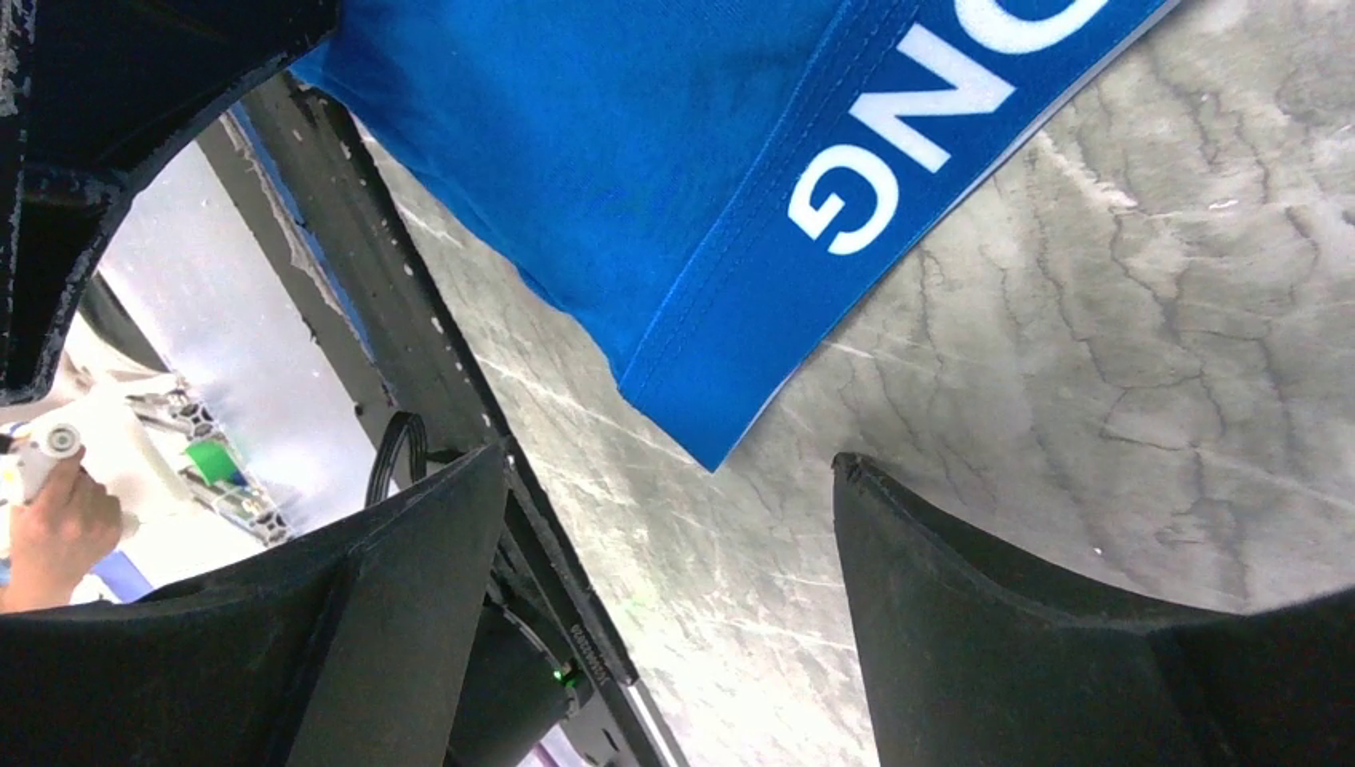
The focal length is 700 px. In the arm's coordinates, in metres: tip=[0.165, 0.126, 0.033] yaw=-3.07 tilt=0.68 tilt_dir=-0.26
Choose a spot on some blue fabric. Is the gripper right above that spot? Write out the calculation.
Blue fabric: pixel (619, 128)
Spot straight below the gripper: (720, 416)
Gap right in the image ≈ -0.028 m
Gap up in the image ≈ 0.060 m
Image right, in the arm's axes = (cos(yaw), sin(yaw)) = (cos(-3.07), sin(-3.07)) = (-0.997, -0.072)
Image up, in the arm's axes = (-sin(yaw), cos(yaw)) = (0.072, -0.997)
Move = gap right × image right + gap up × image up = -0.028 × (-0.997, -0.072) + 0.060 × (0.072, -0.997) = (0.032, -0.058) m
New position = tip + move = (0.165, 0.126) + (0.032, -0.058) = (0.197, 0.068) m
Length of the move = √(0.032² + (-0.058)²) = 0.066 m
Lined up (within 0.02 m)? 0.066 ≥ 0.02, so no
